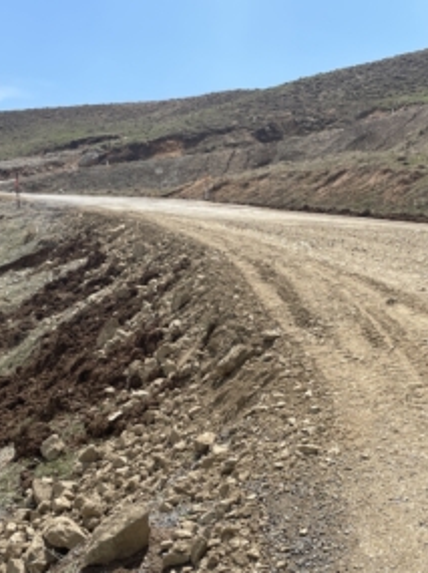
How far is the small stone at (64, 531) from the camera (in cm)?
500.0
